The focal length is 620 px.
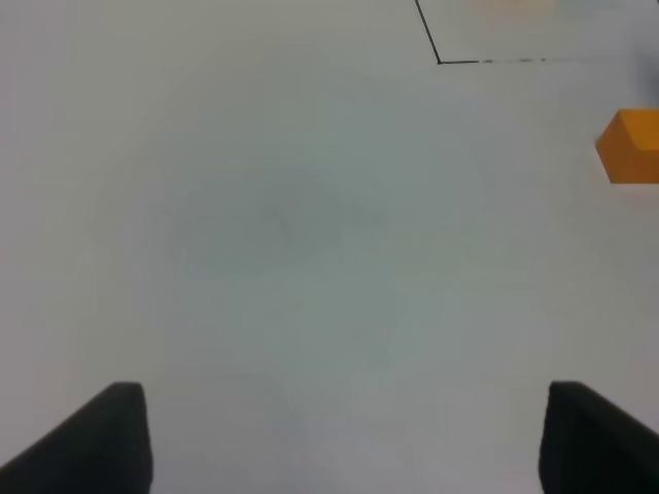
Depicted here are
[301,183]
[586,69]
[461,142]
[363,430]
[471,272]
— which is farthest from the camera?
[586,69]

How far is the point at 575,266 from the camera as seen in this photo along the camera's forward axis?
0.40 m

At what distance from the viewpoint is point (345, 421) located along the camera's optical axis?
32.4cm

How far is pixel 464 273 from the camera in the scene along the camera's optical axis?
0.39 m

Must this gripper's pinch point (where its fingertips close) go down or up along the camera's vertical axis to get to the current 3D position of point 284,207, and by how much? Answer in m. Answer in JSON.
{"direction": "up", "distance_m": 0.059}

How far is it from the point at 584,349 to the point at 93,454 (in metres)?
0.33

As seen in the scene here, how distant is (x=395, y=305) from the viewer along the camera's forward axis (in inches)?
14.60

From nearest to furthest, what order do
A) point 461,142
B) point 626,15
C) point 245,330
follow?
point 245,330
point 461,142
point 626,15

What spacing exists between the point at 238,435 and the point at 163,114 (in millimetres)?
246

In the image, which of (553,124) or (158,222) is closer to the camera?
(158,222)

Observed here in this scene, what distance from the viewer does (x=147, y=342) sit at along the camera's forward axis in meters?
0.34

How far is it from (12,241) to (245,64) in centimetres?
22.0

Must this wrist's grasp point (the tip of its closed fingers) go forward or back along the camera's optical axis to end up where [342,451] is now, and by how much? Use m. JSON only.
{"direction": "forward", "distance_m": 0.191}

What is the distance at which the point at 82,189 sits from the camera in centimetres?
40.3

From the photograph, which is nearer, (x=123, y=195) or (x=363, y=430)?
(x=363, y=430)

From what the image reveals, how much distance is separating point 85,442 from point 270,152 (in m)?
0.36

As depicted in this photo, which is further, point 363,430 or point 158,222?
point 158,222

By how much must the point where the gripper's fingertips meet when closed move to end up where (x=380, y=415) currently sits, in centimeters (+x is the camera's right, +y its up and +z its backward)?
(2.0, -5.6, -20.4)

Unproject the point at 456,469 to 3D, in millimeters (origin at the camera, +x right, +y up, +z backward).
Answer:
(61, -110, -315)

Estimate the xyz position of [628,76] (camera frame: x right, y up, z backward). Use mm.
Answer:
(243, 145, -523)

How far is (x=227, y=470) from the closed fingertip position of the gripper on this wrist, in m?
0.20

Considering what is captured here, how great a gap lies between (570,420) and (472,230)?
308 mm

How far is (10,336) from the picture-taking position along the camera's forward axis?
1.105 feet

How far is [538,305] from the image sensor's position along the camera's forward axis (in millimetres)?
380

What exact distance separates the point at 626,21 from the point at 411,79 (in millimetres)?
227

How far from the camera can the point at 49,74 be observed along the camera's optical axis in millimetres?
466

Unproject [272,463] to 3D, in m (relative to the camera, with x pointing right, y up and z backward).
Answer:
(-0.031, -0.104, -0.308)
